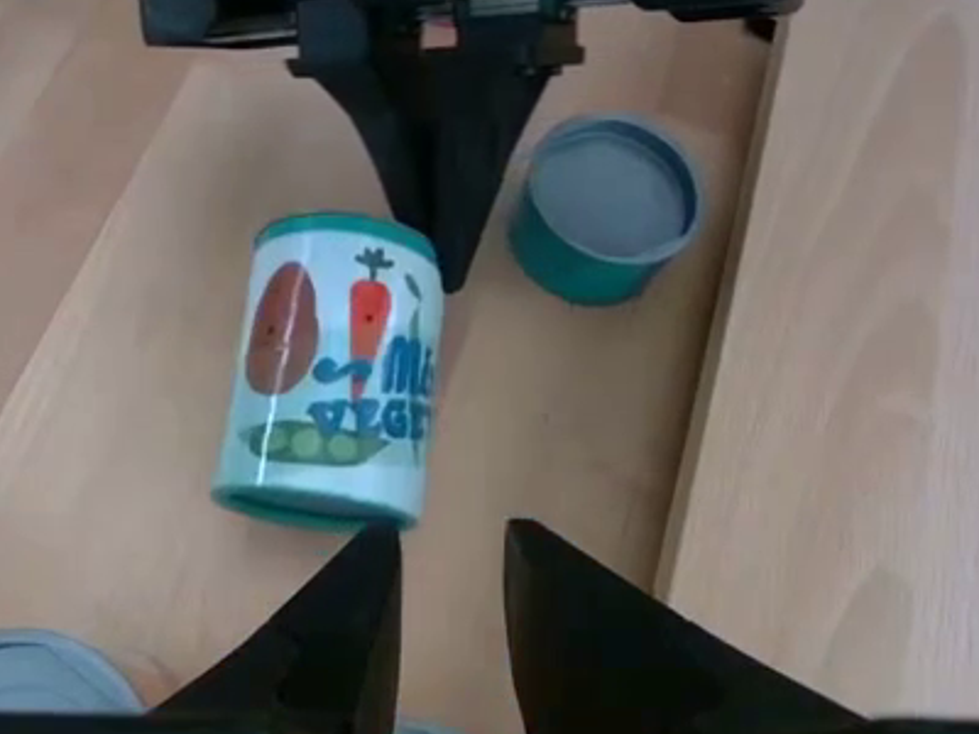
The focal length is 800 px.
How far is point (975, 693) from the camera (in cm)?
22.1
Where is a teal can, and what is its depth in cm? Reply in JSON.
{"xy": [608, 211], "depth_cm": 28.5}
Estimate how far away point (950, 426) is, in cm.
24.9
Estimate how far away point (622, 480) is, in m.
0.282
